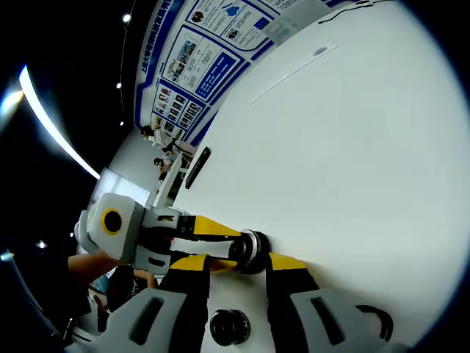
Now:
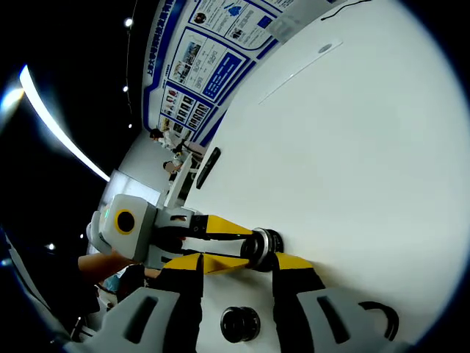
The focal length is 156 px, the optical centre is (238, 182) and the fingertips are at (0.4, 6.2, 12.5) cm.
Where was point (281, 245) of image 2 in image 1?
[268, 247]
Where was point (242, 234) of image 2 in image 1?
[230, 235]
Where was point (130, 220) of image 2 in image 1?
[117, 220]
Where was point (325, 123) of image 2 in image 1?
[318, 126]
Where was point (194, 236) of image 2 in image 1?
[181, 237]
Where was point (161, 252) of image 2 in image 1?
[148, 253]
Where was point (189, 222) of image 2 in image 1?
[177, 222]
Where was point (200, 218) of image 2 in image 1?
[188, 218]
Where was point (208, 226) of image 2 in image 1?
[195, 227]
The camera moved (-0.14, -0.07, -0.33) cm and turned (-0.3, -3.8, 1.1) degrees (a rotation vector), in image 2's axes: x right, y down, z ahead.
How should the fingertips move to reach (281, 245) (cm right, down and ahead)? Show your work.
In image 1: (268, 247)
Lens distortion: small
With the camera's turn undone = (268, 247) rotated by (0.3, 3.8, -1.1) degrees = (280, 246)
Parallax in x = 280 - 281 = -1 px, too small to triangulate
Depth: about 12.8 cm
Right of the camera: about 3.9 cm
Down from the camera: about 5.7 cm
From the fingertips = (right, down, depth) - fingertips = (3.9, 5.7, 12.8) - (0.4, 6.2, 12.5) = (3.5, -0.5, 0.3) cm
Between the fingers? maybe
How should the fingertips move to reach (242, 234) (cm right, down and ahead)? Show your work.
In image 1: (230, 235)
Lens distortion: small
With the camera's turn undone = (230, 235) rotated by (0.3, 3.8, -1.1) degrees = (241, 234)
Parallax in x = 241 - 242 = -1 px, too small to triangulate
Depth: about 13.8 cm
Right of the camera: about 0.4 cm
Down from the camera: about 4.8 cm
From the fingertips = (right, down, depth) - fingertips = (0.4, 4.8, 13.8) - (0.4, 6.2, 12.5) = (0.0, -1.4, 1.3) cm
Between the fingers? maybe
